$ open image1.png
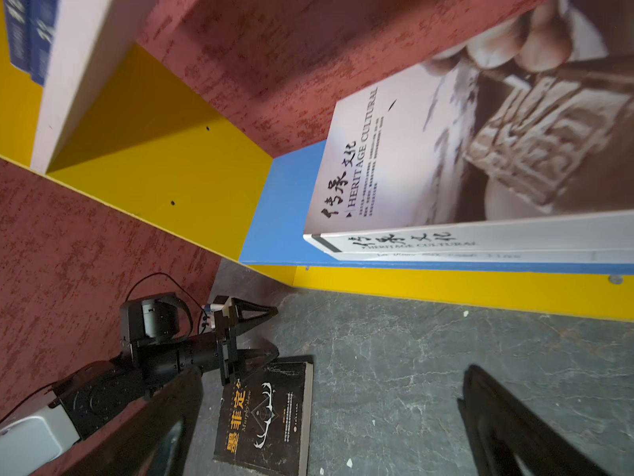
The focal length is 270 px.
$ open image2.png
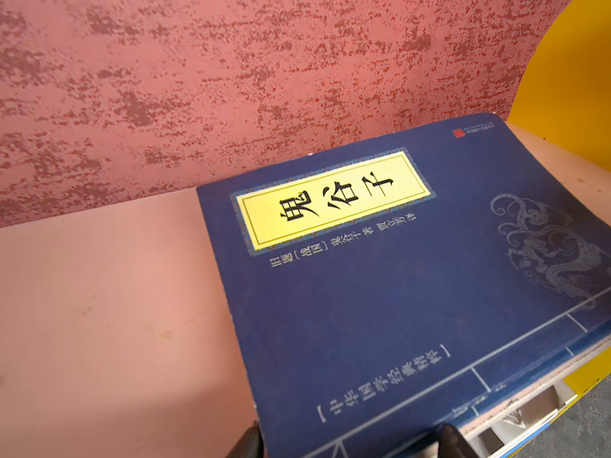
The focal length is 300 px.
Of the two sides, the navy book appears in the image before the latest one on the left.
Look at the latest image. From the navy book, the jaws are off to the left as seen in the photo.
